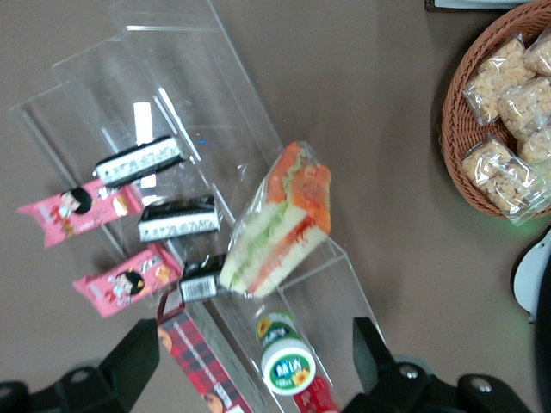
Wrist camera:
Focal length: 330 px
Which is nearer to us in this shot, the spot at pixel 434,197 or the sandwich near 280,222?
The sandwich near 280,222
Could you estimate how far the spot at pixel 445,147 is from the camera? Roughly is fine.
~44 centimeters
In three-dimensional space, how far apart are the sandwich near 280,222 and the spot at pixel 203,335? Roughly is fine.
~23 centimeters
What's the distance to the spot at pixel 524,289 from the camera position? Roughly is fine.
~55 centimeters
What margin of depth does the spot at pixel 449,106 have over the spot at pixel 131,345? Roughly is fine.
~31 centimeters
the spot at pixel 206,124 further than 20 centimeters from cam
Yes
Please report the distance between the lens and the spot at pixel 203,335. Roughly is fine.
~38 centimeters
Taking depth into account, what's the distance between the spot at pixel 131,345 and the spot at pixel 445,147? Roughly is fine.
~44 centimeters
